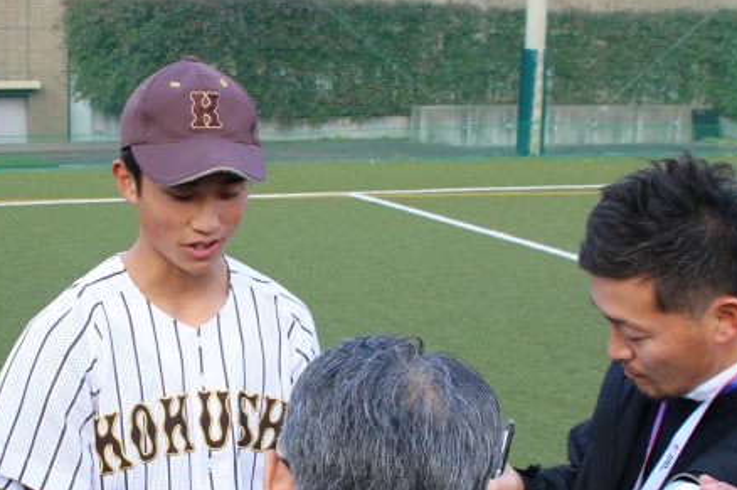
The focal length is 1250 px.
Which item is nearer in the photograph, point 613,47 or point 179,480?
point 179,480

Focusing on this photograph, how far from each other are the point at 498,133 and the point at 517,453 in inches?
655

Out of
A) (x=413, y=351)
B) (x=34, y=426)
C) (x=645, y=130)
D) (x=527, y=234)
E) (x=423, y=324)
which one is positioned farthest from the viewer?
(x=645, y=130)

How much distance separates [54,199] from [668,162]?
11849 mm

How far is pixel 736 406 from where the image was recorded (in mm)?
2553

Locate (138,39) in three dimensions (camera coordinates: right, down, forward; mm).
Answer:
(-3965, -3537, 21638)

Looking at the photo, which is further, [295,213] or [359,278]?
[295,213]

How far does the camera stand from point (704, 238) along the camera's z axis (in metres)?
2.56

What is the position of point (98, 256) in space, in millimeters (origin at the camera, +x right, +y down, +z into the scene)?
(-2254, 90, 10326)

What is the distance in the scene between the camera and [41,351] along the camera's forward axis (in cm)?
241

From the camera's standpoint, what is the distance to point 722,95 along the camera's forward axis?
1045 inches

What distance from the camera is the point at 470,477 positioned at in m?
1.57

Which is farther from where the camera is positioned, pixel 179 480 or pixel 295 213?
pixel 295 213

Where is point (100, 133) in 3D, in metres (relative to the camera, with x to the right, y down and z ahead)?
(-4.88, -2.03, 22.61)

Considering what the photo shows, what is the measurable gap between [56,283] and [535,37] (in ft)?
41.6

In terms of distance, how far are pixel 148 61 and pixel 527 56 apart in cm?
638

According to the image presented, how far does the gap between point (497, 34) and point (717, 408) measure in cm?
2252

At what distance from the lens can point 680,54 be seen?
86.6 ft

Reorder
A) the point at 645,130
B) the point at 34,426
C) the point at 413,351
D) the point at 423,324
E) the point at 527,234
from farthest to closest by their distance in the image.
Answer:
the point at 645,130, the point at 527,234, the point at 423,324, the point at 34,426, the point at 413,351

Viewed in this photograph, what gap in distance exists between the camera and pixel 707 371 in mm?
2581

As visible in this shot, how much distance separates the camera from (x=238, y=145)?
2.62 metres

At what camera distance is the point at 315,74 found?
22.9 m

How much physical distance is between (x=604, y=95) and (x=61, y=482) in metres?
24.5
